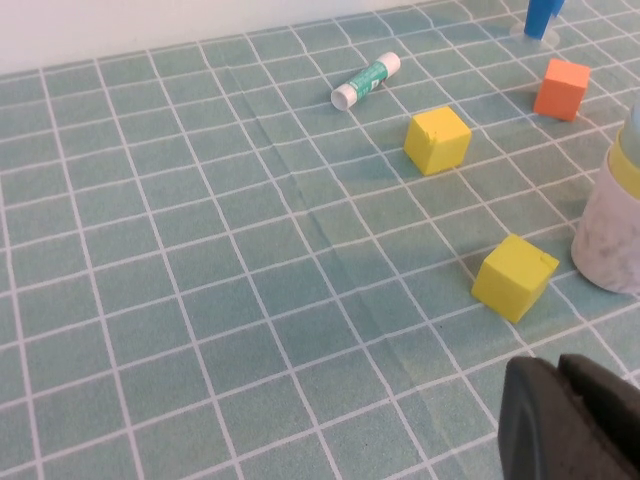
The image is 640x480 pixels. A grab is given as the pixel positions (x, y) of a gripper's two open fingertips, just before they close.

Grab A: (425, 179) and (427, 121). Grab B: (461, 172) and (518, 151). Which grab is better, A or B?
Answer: A

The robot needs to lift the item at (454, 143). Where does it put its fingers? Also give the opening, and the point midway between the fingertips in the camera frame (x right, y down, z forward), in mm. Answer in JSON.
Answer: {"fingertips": [[386, 135], [481, 173]], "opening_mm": 83, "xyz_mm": [89, -76, 489]}

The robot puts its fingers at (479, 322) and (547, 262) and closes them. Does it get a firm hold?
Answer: No

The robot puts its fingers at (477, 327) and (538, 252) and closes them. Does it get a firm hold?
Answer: No

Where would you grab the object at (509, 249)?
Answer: [[473, 263], [548, 313]]

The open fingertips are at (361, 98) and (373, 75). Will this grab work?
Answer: No

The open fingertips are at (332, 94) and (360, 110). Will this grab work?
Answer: Yes

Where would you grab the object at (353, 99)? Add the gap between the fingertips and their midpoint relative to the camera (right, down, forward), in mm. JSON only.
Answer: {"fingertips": [[340, 74], [392, 102]], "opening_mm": 61, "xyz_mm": [39, -144, 551]}

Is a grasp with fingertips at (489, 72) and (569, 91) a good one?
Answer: No

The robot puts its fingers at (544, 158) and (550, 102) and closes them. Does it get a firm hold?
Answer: No

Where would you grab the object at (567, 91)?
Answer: [[525, 90], [589, 107]]

